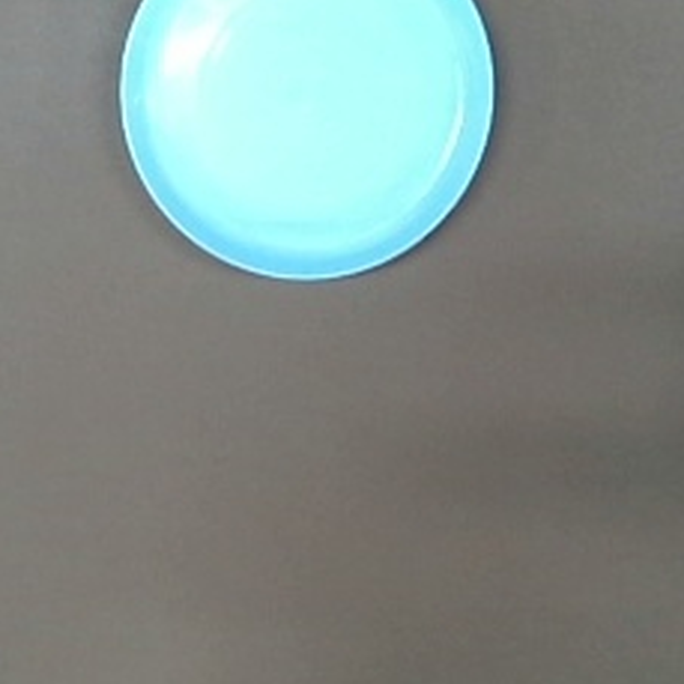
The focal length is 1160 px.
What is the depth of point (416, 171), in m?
0.59
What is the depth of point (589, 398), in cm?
61.4
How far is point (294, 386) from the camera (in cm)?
62.1
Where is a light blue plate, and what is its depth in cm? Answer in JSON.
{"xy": [309, 88], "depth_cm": 58.6}
